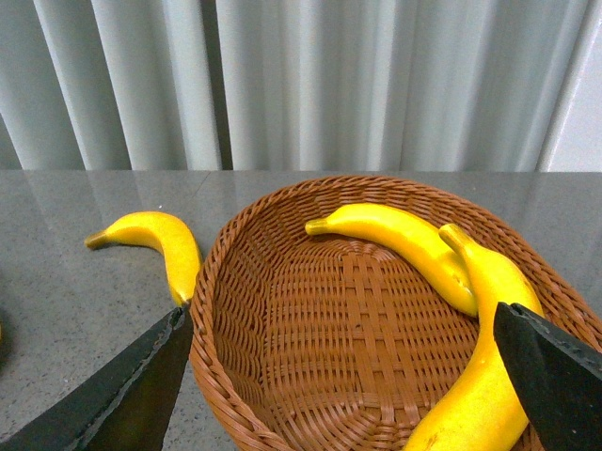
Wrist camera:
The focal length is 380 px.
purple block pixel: not in frame
